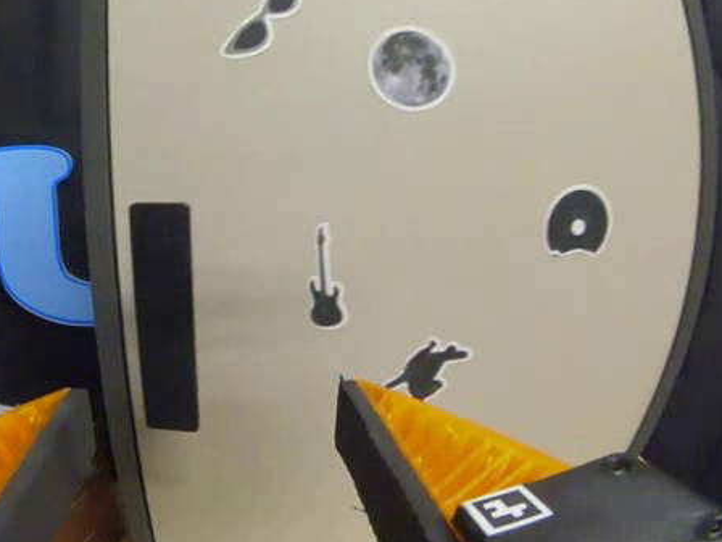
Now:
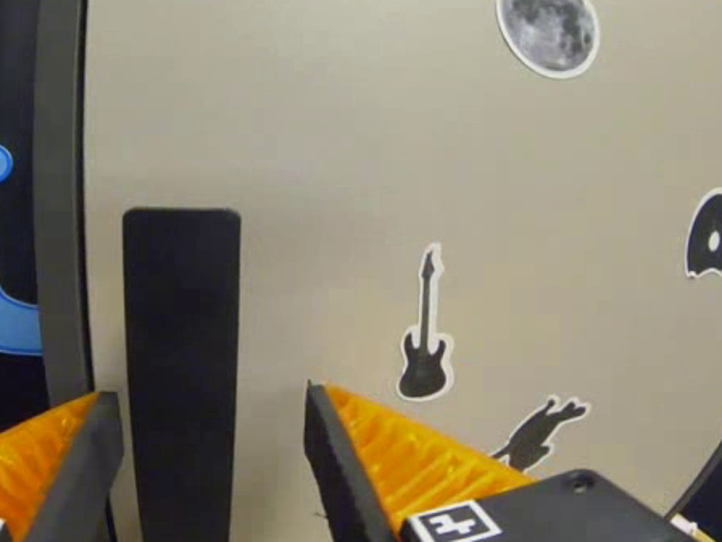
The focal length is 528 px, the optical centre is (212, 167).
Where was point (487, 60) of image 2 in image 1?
[362, 105]
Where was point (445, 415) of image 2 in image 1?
[344, 344]
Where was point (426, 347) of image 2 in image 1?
[325, 291]
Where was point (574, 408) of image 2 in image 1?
[456, 351]
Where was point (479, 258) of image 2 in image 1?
[356, 234]
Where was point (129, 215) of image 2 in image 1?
[132, 209]
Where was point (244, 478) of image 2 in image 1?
[212, 376]
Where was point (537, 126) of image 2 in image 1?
[398, 146]
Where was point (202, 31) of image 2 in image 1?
[175, 97]
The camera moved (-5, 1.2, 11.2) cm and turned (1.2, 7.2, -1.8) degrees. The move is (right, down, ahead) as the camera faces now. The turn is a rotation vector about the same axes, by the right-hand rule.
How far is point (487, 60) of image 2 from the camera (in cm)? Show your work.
Same point in image 1: (362, 105)
Lens distortion: too large to triangulate
Depth by eye ~ 16.0 cm
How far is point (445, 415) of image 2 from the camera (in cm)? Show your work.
Same point in image 1: (344, 344)
Lens distortion: too large to triangulate
Depth by eye ~ 16.0 cm
